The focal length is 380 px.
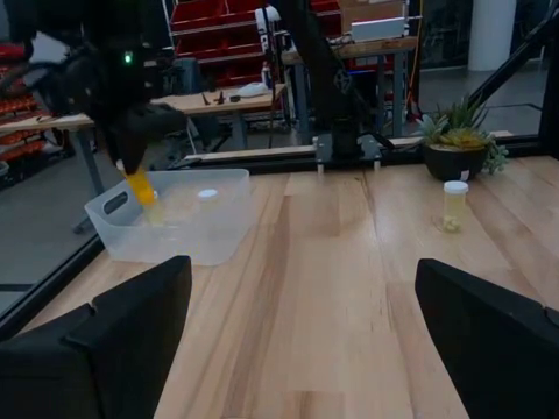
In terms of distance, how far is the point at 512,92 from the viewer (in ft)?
13.982

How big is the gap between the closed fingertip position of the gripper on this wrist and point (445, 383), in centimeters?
23.5

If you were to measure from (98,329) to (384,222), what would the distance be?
19.26 inches

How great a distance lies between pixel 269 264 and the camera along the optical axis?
46.0cm

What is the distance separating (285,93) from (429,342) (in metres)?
2.500

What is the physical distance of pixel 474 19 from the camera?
4796 mm

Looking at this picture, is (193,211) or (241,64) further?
(241,64)

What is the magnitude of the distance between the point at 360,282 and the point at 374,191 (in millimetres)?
252

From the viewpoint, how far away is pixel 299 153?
0.804 metres

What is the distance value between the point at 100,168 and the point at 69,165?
88.1 cm

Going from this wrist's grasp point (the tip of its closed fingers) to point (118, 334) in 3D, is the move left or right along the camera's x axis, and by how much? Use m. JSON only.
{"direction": "left", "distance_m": 0.038}

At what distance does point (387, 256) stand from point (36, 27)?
41.6cm

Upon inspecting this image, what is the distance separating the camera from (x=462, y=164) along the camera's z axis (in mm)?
596

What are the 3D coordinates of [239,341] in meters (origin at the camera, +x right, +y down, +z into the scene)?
(-0.037, 0.122, 0.345)

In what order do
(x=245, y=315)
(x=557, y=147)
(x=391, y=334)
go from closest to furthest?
(x=391, y=334) → (x=245, y=315) → (x=557, y=147)

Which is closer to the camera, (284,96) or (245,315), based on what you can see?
(245,315)

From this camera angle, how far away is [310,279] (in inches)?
16.52

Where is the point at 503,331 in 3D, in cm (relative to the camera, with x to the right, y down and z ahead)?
(4.4, 2.4, 7.3)

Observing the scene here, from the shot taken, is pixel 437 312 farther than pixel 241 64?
No

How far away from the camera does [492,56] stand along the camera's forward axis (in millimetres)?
4896

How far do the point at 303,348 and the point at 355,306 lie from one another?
7.3 centimetres

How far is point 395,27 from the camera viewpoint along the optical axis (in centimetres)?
218.9

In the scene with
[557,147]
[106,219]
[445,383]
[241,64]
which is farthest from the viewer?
[241,64]

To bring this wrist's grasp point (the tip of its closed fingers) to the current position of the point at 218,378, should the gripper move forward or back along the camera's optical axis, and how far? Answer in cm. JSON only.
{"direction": "forward", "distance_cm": 20.0}

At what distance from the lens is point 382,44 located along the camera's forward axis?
2.027 meters

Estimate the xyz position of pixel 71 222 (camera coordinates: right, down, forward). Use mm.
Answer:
(-1591, 103, 2865)

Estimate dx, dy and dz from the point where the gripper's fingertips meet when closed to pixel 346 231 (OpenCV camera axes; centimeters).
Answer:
(8.1, 0.9, 40.2)
